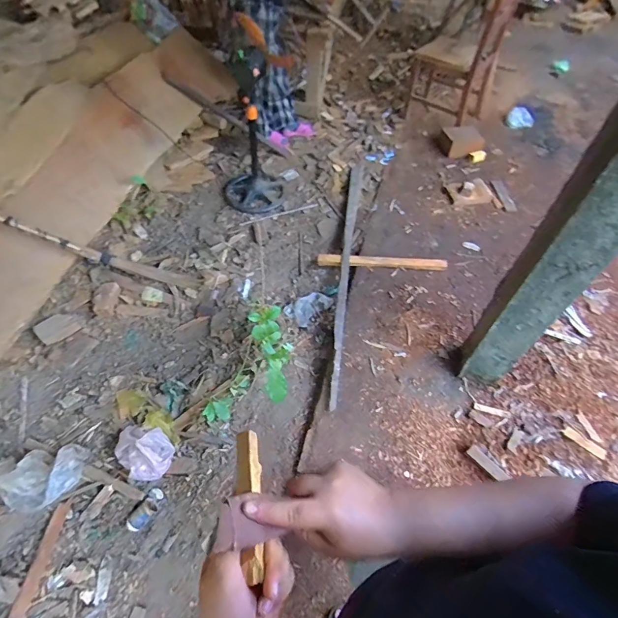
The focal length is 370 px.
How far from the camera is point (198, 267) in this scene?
1979mm

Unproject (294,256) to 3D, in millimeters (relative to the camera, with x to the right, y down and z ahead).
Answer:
(-76, -284, 2028)

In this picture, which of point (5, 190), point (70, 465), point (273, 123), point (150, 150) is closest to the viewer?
point (70, 465)

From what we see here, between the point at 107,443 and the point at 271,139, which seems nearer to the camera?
the point at 107,443

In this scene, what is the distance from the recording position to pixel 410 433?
138.4cm

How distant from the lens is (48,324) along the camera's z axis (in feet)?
5.74

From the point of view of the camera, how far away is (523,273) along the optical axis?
1.11 metres

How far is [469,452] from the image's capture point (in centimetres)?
129.1

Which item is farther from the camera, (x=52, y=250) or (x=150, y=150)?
(x=150, y=150)

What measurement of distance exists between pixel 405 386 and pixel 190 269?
48.49 inches

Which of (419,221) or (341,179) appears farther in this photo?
(341,179)

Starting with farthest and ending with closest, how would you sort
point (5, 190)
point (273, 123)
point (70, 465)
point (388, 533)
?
point (273, 123) > point (5, 190) > point (70, 465) > point (388, 533)

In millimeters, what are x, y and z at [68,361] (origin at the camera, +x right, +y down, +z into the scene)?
(-1093, 240, 1697)

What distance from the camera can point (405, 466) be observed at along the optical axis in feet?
4.32

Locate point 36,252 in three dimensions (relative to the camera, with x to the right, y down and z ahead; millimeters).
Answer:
(-1264, -261, 1735)

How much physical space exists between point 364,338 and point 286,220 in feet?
3.12

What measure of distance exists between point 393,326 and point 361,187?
3.478ft

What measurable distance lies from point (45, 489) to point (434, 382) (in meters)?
1.49

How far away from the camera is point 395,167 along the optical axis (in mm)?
2570

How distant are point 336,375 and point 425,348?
1.377ft

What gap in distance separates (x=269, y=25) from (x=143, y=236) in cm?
136.0

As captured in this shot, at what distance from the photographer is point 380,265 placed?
192.0 centimetres

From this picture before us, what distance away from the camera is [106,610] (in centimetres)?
118.2
